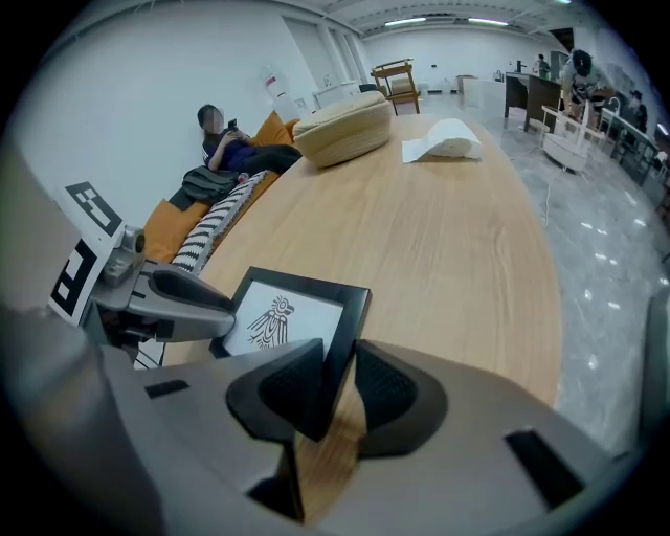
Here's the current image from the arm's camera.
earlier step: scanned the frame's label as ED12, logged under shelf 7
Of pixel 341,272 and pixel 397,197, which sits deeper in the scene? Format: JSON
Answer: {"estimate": "pixel 397,197"}
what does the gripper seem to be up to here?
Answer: handling a picture frame
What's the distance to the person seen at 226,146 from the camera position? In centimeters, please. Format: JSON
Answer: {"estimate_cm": 88.9}
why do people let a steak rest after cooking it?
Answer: resting lets the juices settle back into the meat so it stays moist when you cut it.
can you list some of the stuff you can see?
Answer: table, framed drawing, woven basket, white cloth or tissue, chair, sofa, people
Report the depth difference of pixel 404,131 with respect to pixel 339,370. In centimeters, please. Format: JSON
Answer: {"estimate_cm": 19.0}
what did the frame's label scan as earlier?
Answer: ED12
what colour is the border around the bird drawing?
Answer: black
